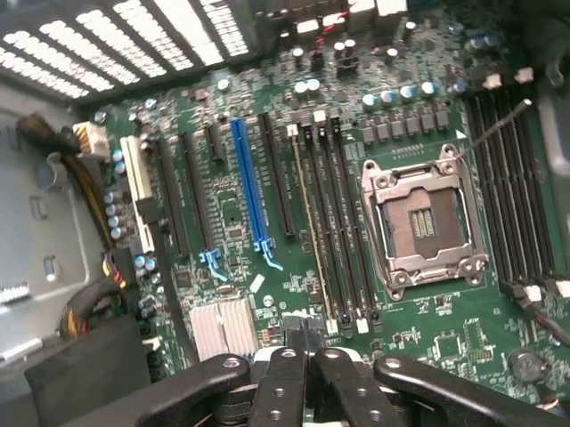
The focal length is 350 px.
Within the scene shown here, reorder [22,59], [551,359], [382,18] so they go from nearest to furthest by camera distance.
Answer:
1. [22,59]
2. [382,18]
3. [551,359]

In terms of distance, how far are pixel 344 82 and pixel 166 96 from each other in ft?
0.437

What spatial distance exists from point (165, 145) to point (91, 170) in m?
0.059

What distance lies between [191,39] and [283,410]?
21.5 centimetres

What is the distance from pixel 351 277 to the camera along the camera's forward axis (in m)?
0.252

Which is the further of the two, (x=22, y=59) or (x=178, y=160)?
(x=178, y=160)

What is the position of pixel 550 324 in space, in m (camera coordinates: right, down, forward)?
(0.162, 0.065, 0.211)

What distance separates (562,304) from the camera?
24.4 cm

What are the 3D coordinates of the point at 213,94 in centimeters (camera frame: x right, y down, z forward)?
(-5.3, -9.3, 26.2)

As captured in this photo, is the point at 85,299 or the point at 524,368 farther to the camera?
the point at 524,368

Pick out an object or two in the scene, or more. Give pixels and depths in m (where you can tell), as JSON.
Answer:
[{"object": "loose cable", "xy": [493, 129]}, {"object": "motherboard", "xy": [268, 222], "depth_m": 0.261}]

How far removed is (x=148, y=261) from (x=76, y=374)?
95mm

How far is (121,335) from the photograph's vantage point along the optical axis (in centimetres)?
22.8

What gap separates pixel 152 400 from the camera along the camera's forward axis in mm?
82

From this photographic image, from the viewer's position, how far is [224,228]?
0.265 metres

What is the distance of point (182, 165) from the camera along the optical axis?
0.874 ft

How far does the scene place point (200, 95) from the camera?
10.27 inches

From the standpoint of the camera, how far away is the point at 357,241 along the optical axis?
0.825 ft
